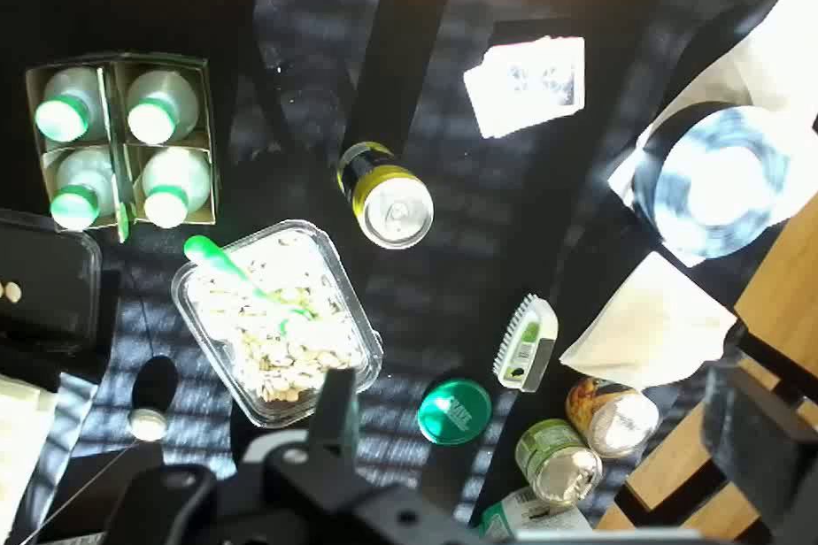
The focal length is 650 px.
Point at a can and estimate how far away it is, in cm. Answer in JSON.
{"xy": [386, 193], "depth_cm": 48.1}
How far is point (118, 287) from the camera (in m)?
0.612
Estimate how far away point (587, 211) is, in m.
0.685
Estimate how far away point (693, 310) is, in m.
0.744
